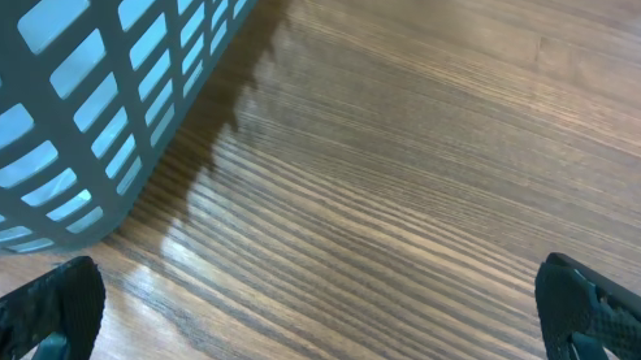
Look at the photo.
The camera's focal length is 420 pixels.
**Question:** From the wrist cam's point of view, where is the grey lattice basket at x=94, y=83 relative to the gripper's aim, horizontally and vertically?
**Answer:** The in-plane displacement between the gripper axis and the grey lattice basket amounts to 8.0 centimeters left and 2.1 centimeters up.

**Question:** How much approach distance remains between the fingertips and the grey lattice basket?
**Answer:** To be level with the grey lattice basket, the gripper must still advance 7.0 centimeters.

